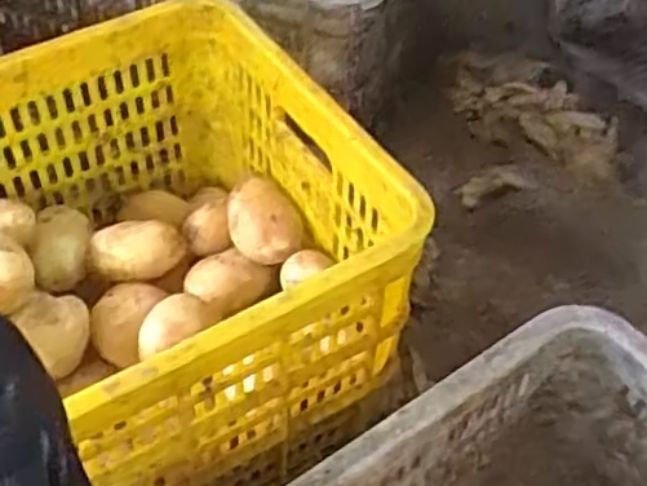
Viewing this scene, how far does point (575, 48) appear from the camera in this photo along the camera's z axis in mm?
1413

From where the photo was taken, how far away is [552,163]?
43.85 inches

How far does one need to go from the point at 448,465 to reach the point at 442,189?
55.8 cm

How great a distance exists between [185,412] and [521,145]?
731 millimetres

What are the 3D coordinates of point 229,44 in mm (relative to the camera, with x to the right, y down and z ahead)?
(-92, -194, 834)

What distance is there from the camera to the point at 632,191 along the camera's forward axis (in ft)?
3.569

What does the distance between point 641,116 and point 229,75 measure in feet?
2.000

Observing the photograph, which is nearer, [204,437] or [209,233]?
[204,437]

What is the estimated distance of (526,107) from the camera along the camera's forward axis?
46.15 inches

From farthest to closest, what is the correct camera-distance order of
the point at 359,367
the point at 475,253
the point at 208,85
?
the point at 475,253
the point at 208,85
the point at 359,367

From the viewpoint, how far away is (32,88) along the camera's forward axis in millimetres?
745

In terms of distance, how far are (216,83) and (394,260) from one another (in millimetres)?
370

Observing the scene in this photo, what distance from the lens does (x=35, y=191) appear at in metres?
0.826

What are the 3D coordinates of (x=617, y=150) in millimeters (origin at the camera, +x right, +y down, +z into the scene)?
(386, -121, 1132)

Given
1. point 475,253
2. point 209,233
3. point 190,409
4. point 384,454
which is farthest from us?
point 475,253

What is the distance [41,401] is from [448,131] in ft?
3.012

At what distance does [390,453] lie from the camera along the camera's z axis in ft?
1.650

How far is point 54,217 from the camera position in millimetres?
796

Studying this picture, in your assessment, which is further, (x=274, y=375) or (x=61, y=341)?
(x=61, y=341)

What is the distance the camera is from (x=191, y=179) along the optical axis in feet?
3.065

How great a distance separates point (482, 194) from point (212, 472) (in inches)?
22.41

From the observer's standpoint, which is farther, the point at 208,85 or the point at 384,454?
the point at 208,85

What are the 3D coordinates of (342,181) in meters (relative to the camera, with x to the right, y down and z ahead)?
(0.016, -0.051, 0.718)
